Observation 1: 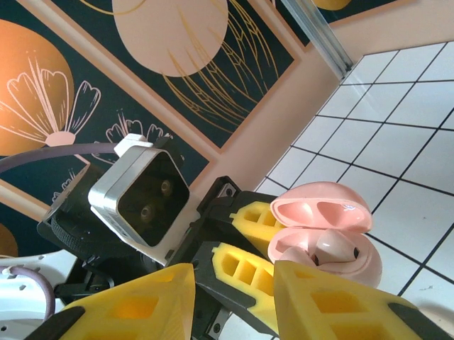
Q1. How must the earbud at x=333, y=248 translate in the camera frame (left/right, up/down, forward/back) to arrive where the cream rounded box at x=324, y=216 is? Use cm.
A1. 0.2 centimeters to the left / 1.3 centimeters up / 0.5 centimeters forward

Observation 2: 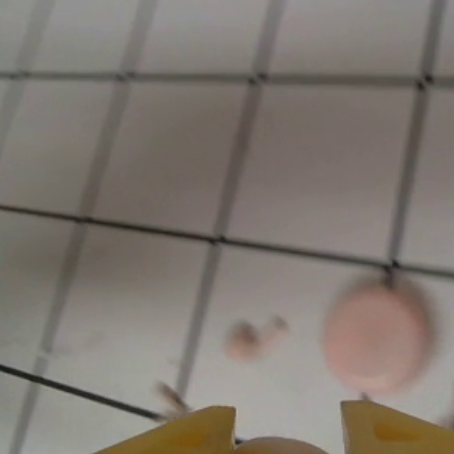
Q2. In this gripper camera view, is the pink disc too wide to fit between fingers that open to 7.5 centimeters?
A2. no

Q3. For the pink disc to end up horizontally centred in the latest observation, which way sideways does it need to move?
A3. left

